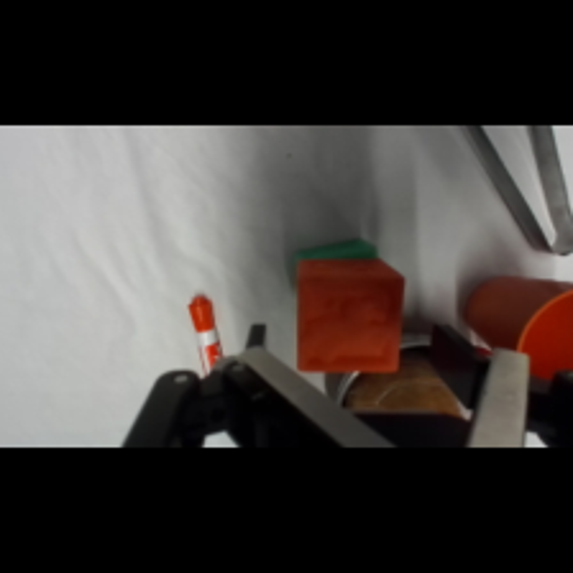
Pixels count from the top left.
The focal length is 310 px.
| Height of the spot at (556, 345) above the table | 3 cm |
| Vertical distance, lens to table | 26 cm |
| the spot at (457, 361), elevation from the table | 14 cm |
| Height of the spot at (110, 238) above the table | 0 cm |
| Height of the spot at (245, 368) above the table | 16 cm |
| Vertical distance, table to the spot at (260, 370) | 17 cm |
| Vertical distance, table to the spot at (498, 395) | 18 cm |
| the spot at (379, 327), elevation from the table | 10 cm |
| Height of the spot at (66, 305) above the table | 0 cm |
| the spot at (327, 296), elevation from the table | 10 cm |
